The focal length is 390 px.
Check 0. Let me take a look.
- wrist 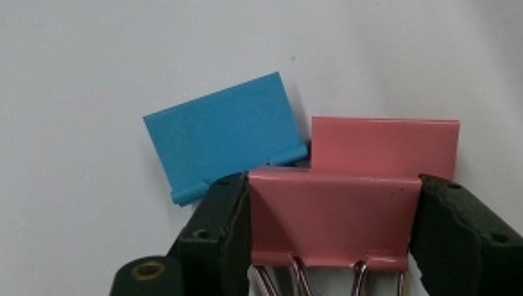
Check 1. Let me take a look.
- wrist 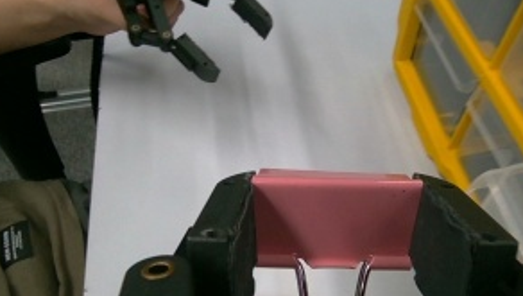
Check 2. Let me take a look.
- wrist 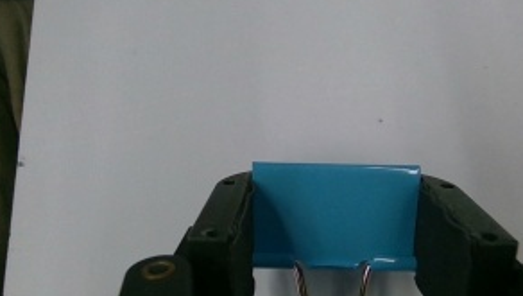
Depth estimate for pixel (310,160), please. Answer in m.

0.127 m.

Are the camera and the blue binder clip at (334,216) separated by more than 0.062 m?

Yes.

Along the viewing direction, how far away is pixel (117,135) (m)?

0.145 m.

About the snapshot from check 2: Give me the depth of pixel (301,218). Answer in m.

0.082 m.

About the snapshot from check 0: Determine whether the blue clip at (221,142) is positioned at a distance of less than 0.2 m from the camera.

Yes.

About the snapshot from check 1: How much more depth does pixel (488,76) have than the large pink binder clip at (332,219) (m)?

0.186 m.

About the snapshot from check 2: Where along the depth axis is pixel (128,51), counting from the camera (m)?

0.158 m.

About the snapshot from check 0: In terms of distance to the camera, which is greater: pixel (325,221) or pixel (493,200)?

Pixel (493,200).

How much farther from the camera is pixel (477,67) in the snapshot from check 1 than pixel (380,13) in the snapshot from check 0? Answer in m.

0.130 m.

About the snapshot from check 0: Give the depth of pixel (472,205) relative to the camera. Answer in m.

0.071 m.

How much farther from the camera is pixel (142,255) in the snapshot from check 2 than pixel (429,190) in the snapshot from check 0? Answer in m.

0.048 m.

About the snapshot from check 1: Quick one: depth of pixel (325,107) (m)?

0.421 m.

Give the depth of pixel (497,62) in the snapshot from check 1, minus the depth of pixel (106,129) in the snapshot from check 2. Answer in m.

0.113 m.

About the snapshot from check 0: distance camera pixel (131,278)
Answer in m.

0.063 m.

